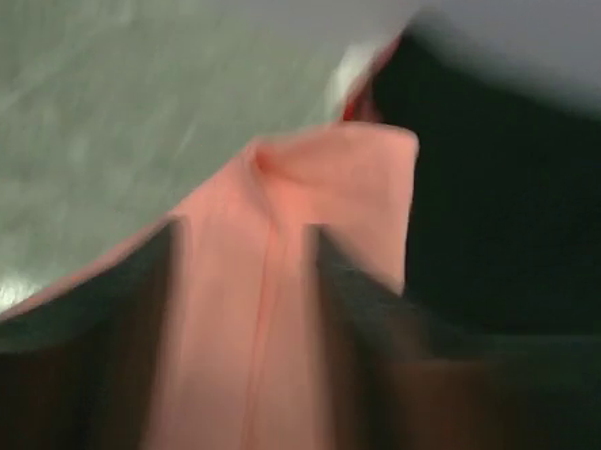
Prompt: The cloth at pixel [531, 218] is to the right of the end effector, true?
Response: yes

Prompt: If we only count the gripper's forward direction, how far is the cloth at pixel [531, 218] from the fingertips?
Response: 13.8 centimetres

